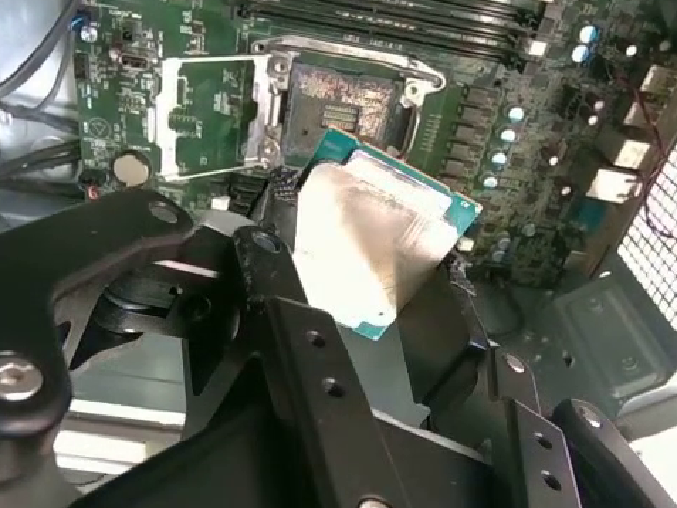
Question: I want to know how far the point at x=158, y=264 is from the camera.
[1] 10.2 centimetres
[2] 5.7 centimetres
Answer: [1]

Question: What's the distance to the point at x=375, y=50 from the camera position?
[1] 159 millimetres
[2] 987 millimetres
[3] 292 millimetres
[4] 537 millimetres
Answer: [3]

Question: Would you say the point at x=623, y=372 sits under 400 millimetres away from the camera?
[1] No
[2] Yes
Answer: [2]

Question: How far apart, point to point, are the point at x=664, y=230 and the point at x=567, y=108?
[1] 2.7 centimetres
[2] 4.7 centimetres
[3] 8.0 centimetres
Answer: [3]

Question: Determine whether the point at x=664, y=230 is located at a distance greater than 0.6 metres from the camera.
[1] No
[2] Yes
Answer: [1]

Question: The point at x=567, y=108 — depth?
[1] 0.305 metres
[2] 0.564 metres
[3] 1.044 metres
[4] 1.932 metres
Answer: [1]

